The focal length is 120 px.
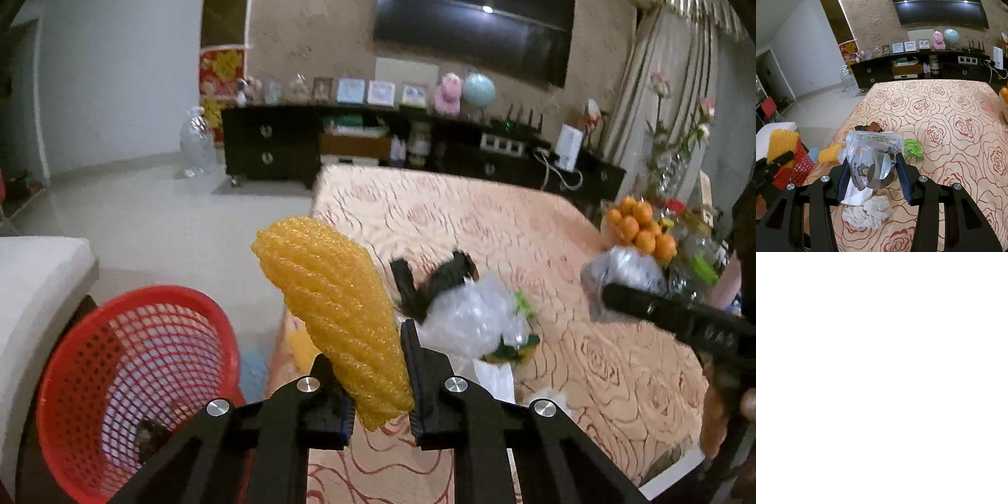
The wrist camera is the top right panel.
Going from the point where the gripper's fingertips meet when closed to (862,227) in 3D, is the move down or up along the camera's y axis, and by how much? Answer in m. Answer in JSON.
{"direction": "down", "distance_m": 0.151}

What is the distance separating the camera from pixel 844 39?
4.841ft

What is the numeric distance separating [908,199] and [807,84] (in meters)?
3.253

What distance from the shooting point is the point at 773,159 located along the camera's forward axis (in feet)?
0.451

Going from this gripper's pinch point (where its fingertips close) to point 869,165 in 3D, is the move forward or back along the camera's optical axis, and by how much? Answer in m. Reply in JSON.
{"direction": "back", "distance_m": 0.030}

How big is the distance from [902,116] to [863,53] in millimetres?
1376

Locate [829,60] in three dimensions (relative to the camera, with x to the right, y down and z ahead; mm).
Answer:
(-974, -1261, 1869)

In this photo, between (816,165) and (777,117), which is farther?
(777,117)

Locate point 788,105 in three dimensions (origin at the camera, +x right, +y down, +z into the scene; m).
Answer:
(-3.104, -0.714, 3.029)

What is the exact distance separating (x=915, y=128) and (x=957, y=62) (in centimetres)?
113.7

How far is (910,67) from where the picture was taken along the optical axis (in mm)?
1232

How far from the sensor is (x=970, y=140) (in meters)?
0.241

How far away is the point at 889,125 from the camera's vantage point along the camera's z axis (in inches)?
14.19

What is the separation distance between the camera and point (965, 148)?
0.759ft

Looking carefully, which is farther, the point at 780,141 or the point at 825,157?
the point at 825,157

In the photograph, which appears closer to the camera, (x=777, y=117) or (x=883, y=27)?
(x=883, y=27)

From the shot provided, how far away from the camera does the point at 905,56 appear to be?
1.145m

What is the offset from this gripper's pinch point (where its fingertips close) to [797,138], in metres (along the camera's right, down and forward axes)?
(-0.160, -0.014, 0.065)

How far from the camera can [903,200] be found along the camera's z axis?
19.0 cm

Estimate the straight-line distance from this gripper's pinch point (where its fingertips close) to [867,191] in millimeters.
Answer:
114

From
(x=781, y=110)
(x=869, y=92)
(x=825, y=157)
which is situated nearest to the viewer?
(x=825, y=157)

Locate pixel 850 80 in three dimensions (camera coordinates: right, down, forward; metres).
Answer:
(-0.504, -0.748, 1.817)

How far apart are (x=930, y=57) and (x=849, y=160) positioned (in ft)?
4.828

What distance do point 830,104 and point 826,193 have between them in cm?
187.3

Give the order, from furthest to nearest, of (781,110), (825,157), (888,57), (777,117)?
(781,110)
(777,117)
(888,57)
(825,157)

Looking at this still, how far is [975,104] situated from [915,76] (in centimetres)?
108.8

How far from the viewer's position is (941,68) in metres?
1.073
